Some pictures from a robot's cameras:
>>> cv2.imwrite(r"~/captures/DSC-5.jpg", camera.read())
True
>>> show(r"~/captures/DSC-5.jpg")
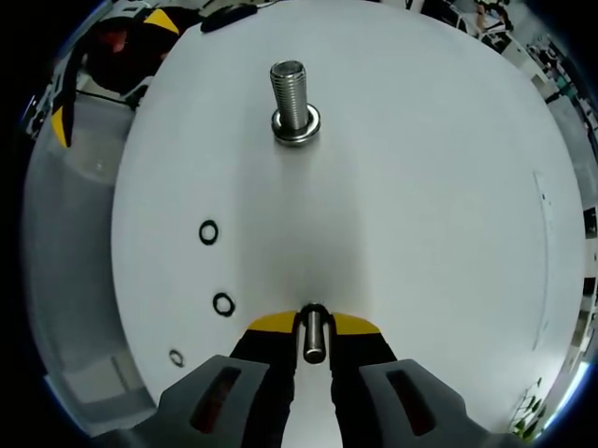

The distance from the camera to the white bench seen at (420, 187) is 5.3 inches.
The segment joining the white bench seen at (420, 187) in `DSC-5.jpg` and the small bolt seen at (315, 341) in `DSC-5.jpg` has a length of 5.2 inches.
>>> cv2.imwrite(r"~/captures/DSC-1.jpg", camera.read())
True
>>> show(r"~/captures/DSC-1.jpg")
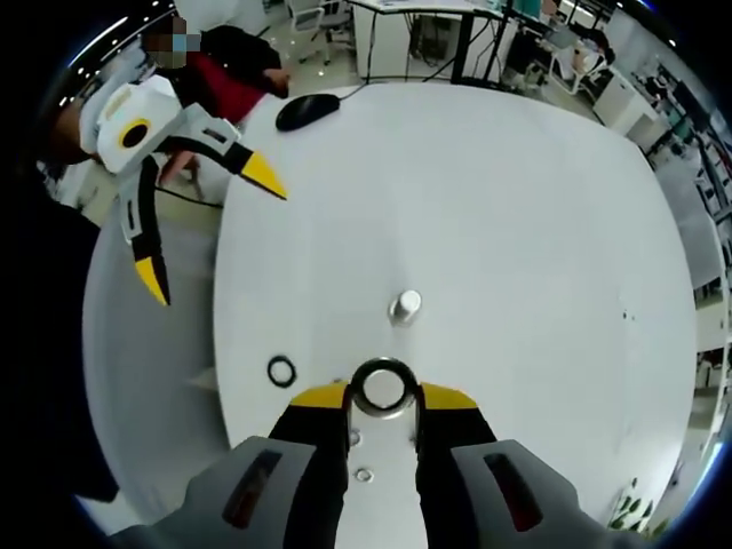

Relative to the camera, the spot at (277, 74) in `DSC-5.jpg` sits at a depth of 3.1 inches.
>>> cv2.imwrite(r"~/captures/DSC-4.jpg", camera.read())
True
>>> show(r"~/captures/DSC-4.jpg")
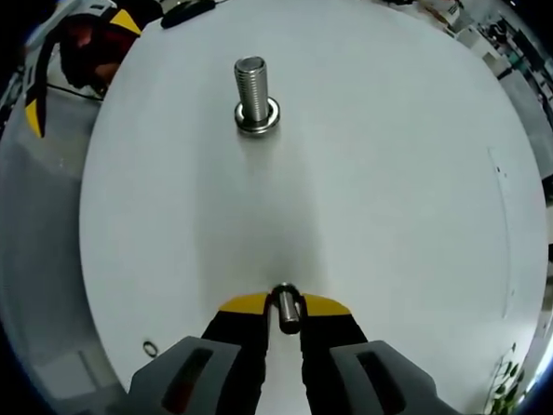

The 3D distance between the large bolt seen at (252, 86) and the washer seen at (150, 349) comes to 9.0 inches.
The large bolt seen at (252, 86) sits 4.0 inches from the camera.
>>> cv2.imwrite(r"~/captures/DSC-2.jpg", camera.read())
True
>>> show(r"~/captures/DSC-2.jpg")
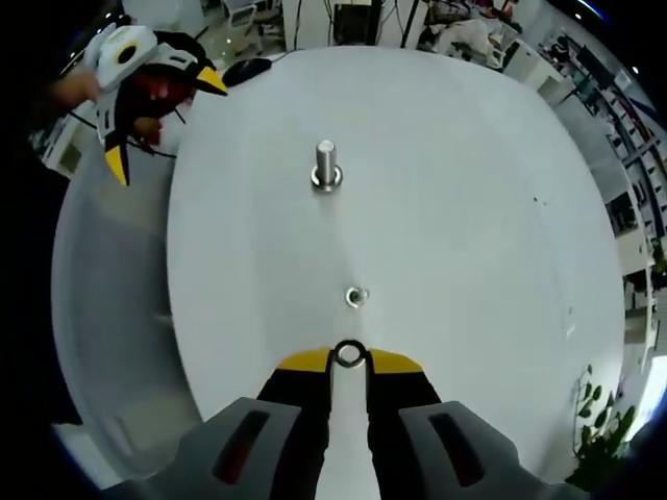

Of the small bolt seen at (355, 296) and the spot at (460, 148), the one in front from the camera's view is the small bolt seen at (355, 296).
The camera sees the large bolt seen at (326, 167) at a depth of 8.2 inches.
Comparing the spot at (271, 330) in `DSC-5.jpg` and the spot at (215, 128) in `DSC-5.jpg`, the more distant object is the spot at (215, 128) in `DSC-5.jpg`.
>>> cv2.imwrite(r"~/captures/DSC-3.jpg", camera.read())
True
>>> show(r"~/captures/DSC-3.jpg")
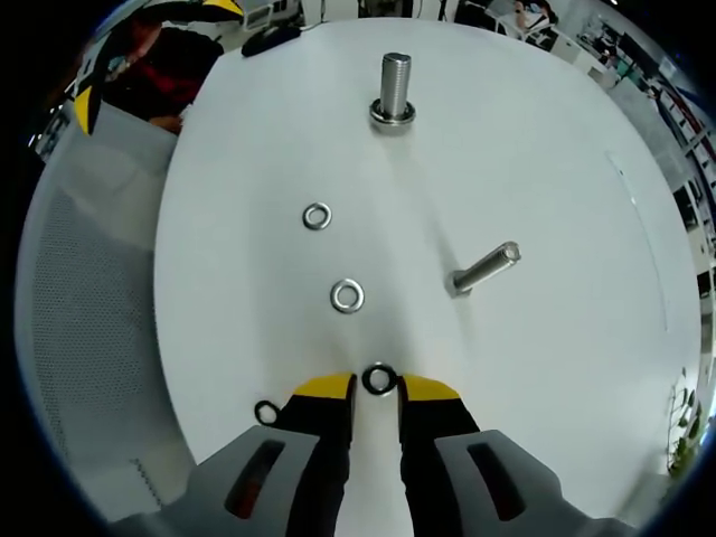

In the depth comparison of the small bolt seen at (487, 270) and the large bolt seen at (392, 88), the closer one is the small bolt.
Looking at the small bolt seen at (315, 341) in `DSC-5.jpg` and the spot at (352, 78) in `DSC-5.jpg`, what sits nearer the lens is the small bolt seen at (315, 341) in `DSC-5.jpg`.
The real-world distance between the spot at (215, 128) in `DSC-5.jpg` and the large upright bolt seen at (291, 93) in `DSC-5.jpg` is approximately 3.8 inches.
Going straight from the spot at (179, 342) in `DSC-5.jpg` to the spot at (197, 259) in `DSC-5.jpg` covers 3.2 inches.
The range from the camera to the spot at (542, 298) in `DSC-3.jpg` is 5.1 inches.
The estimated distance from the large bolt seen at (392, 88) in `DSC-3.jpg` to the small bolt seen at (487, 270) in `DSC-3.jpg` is 5.2 inches.
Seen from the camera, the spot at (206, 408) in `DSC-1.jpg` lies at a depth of 8.6 inches.
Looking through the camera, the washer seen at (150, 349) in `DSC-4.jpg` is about 4.6 inches away.
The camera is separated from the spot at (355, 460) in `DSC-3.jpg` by 4.2 inches.
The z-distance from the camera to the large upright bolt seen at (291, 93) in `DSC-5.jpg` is 3.6 inches.
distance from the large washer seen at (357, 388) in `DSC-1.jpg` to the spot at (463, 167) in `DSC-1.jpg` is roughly 11.7 inches
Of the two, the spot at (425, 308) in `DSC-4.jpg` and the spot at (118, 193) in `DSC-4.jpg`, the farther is the spot at (118, 193) in `DSC-4.jpg`.
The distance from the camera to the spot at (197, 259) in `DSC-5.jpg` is 5.4 inches.
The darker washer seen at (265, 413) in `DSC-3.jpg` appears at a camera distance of 4.5 inches.
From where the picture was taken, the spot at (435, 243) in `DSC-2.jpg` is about 9.5 inches away.
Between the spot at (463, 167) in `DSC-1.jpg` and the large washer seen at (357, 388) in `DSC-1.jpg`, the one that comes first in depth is the large washer seen at (357, 388) in `DSC-1.jpg`.
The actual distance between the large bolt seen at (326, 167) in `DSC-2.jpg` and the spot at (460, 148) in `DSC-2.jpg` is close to 9.1 inches.
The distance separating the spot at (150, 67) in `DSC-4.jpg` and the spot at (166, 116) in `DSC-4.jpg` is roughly 5.0 inches.
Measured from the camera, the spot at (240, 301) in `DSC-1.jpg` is 9.9 inches away.
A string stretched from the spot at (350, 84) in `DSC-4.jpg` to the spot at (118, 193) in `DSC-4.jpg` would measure 10.2 inches.
